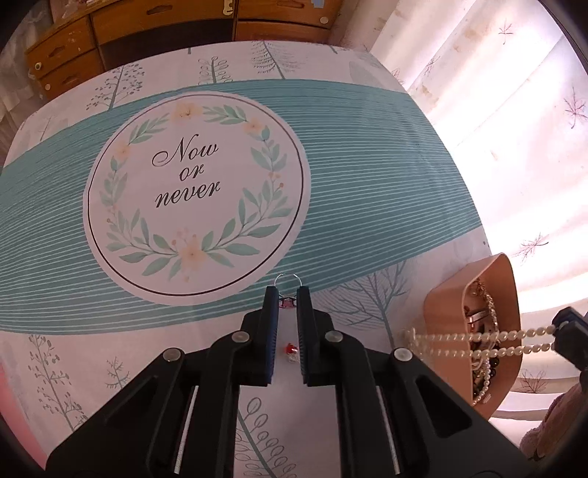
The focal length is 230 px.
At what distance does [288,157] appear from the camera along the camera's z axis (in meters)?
0.186

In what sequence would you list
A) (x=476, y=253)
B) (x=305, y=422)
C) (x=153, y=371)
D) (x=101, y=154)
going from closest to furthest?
(x=153, y=371)
(x=305, y=422)
(x=101, y=154)
(x=476, y=253)

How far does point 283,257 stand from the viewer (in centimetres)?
15.9

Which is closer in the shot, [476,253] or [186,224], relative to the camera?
[186,224]

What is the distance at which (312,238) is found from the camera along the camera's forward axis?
0.168m

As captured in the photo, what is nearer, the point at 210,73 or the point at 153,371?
the point at 153,371

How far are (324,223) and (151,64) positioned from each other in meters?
0.305

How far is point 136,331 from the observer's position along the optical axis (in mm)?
120

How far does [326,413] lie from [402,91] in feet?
1.383

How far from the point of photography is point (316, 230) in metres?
0.170

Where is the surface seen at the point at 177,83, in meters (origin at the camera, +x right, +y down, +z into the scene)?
(-0.124, -0.167, 0.193)

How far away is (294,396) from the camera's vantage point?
128 mm

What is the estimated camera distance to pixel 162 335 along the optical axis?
12.4 cm

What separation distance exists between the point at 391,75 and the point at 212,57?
290 mm

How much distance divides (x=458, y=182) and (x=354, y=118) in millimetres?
169

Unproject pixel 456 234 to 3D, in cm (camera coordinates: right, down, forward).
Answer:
(19.4, 0.3, 20.6)

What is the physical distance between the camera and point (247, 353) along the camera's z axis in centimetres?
7.7
